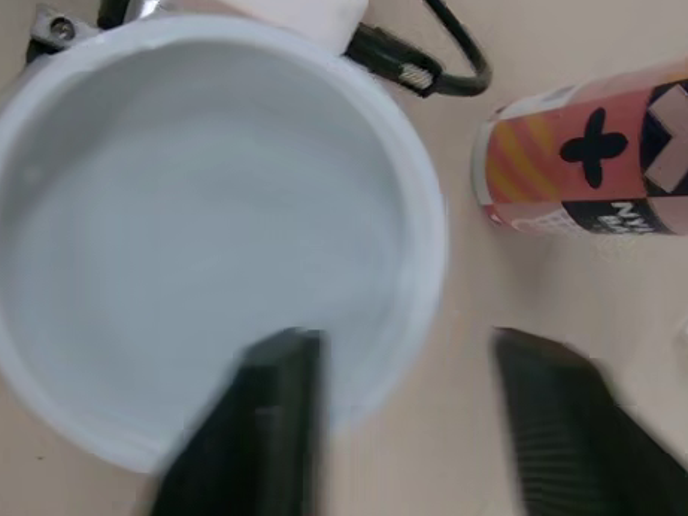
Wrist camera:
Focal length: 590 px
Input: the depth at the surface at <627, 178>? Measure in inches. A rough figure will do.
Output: About 8in.
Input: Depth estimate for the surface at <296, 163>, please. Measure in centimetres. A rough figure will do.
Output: About 10cm.
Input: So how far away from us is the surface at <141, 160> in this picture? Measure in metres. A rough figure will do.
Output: About 0.09m.
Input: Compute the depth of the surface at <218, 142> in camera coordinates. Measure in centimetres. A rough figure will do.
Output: About 10cm.
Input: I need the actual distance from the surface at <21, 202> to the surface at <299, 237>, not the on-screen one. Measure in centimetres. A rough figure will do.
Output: About 4cm.
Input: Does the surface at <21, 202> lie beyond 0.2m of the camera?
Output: No.
